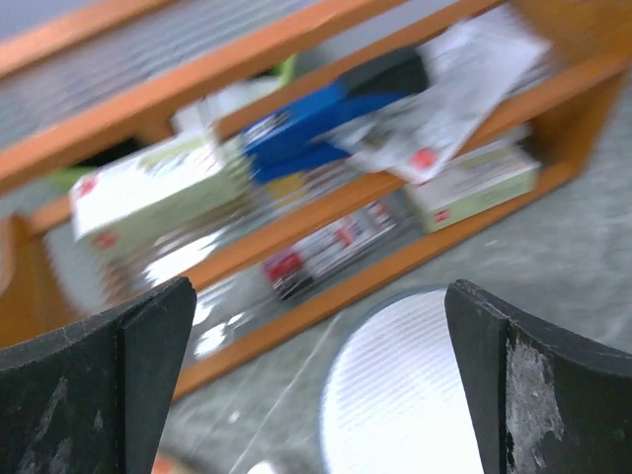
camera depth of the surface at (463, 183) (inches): 15.8
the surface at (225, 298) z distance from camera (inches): 18.0
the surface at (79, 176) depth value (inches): 19.7
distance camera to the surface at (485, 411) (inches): 4.3
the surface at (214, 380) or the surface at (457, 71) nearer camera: surface at (457, 71)
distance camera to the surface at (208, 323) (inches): 17.6
